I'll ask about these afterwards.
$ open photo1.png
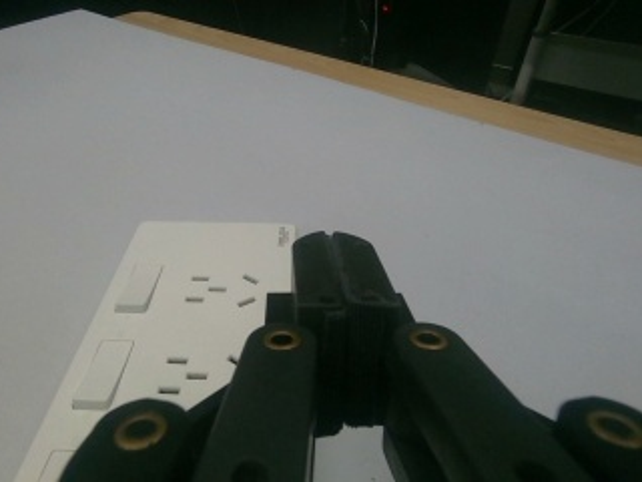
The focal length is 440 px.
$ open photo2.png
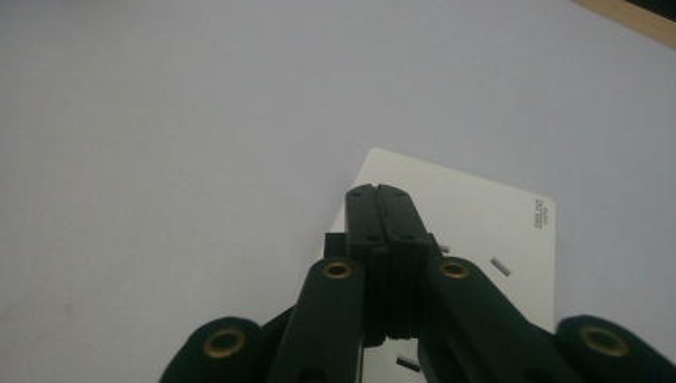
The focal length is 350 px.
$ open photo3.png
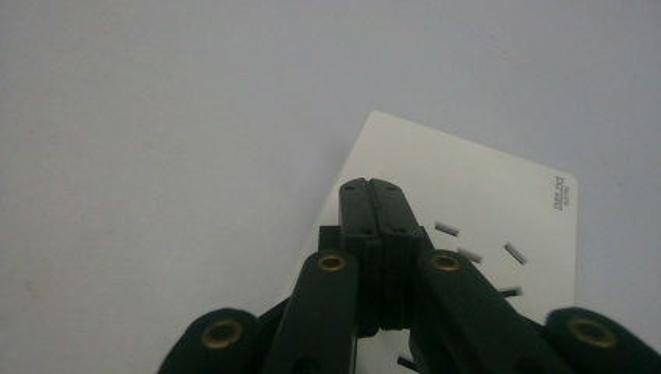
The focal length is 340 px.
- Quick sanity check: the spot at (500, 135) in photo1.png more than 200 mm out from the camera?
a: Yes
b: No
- a
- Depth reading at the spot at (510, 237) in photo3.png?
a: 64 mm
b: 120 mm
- b
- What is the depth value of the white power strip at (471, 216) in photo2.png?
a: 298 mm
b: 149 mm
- b
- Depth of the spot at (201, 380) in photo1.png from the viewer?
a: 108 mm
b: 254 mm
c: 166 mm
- c
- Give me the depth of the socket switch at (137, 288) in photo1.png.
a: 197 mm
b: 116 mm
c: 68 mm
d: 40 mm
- a
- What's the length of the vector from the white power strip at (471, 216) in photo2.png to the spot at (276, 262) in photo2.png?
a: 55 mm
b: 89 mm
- b
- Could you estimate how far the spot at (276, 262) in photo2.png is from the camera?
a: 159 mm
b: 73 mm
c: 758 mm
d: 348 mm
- a
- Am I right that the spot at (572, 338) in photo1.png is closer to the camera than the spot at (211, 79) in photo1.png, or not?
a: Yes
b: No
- a
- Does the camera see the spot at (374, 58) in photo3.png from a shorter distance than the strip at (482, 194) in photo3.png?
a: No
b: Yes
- a
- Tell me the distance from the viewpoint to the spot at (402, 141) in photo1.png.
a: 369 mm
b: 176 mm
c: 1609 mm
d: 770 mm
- a
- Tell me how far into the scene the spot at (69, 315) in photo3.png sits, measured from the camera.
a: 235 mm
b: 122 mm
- b
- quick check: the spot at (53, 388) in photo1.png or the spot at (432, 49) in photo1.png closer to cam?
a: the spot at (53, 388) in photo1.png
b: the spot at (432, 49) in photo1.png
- a
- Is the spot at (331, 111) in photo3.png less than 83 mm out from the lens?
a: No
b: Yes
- a
